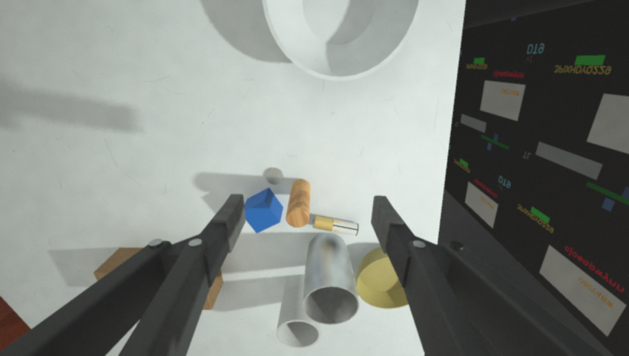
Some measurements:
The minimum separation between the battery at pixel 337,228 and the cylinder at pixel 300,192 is 1 inch.
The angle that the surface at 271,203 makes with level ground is 89°.
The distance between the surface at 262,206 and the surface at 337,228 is 3 inches.
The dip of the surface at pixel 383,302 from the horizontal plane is 80°.
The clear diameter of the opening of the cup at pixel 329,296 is 2 inches.
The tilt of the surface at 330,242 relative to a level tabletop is 86°.
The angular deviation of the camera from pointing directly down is 25°.
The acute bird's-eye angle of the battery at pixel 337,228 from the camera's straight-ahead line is 78°.
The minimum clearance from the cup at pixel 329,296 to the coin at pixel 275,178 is 3 inches.
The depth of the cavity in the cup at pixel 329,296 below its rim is 3 inches.
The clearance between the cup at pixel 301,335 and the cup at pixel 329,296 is 1 inch.
